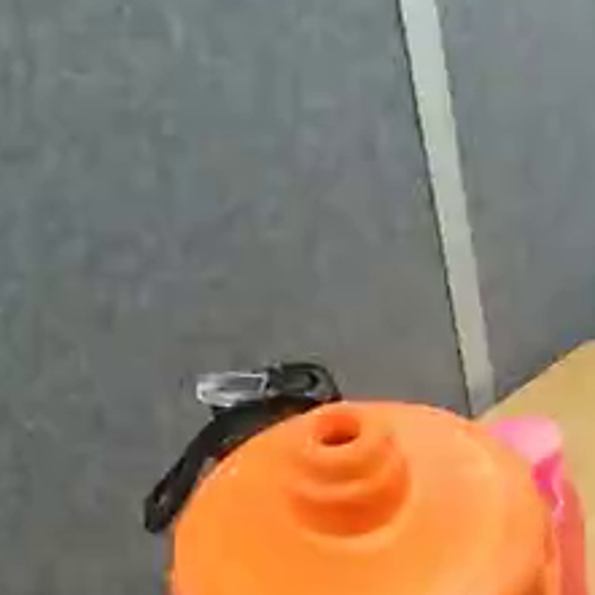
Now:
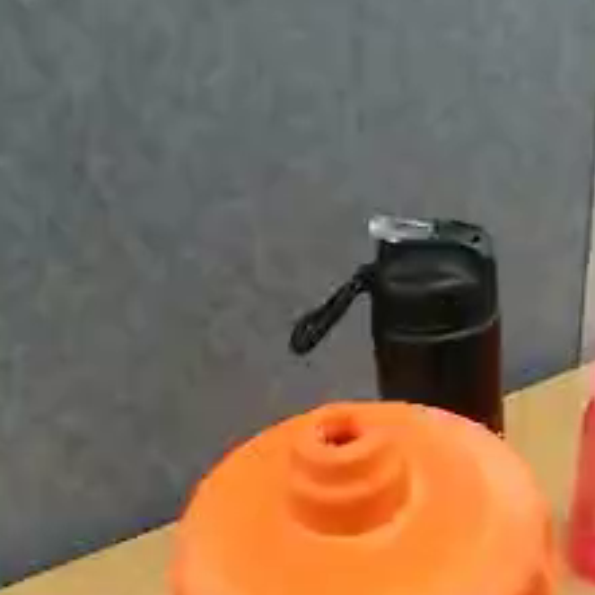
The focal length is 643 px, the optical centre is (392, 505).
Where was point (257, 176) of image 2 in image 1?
[86, 325]
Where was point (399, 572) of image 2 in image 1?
moved
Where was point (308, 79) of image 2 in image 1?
[118, 218]
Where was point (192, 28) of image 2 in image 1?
out of view
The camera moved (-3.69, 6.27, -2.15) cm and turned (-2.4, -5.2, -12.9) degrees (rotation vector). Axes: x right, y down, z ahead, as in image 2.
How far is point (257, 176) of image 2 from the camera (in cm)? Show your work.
In image 1: (86, 325)
Lens distortion: small
Without the rotation = (86, 325) rotated by (2.4, 5.2, 12.9) degrees = (200, 246)
Parallax in y = 246 - 176 = 70 px
Pixels from centre = 246 - 505 = -259 px
Depth = (focal length × move down - pixels from centre × move ahead) / parallax = (643 × 6.27 - (-259) × (-2.15)) / 70 = (4031.61 - 556.85) / 70 = 3474.76 / 70 = 49.6 cm
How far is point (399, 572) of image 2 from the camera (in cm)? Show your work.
In image 1: it moved, so can't triangulate
Depth ≈ 9.5 cm
